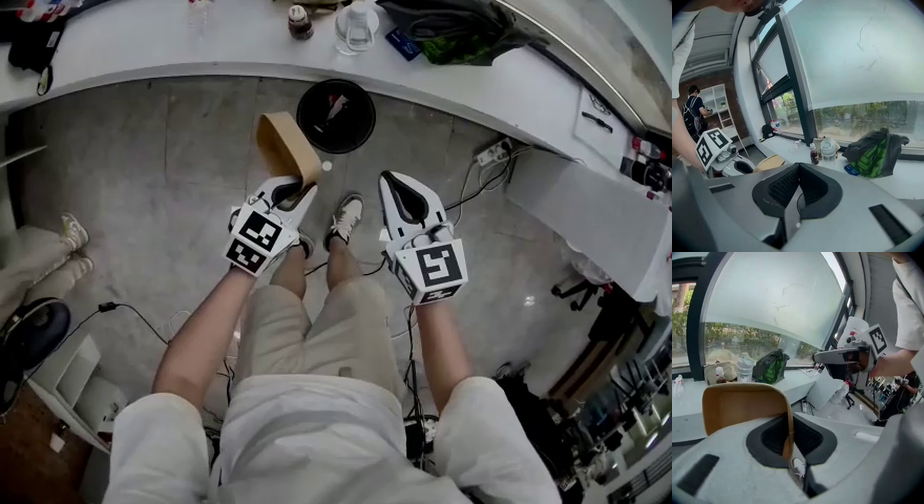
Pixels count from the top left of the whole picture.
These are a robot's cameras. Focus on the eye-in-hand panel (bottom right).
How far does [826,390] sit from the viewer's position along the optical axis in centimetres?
94.2

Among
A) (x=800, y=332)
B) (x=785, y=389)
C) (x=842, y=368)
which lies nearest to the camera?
(x=842, y=368)

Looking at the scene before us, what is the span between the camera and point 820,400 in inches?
39.36

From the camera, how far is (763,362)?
447 millimetres

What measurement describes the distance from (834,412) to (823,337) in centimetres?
127.4

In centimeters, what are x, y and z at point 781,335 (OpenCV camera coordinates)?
(-16.2, -43.5, 68.6)

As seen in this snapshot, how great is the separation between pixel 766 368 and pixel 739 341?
0.327 m

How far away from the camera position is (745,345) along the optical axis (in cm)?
49.8

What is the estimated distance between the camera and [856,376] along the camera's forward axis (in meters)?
0.167

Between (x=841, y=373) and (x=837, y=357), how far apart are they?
0.239 feet

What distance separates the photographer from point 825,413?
1.048 m

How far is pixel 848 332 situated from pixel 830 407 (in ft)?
3.740

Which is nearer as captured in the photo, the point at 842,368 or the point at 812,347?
the point at 842,368

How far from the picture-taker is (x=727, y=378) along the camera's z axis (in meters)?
0.349

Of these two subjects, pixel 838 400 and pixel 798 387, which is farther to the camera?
pixel 838 400

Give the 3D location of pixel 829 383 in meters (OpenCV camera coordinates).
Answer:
(0.395, 0.071, 0.914)

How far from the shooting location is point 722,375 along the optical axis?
242 millimetres
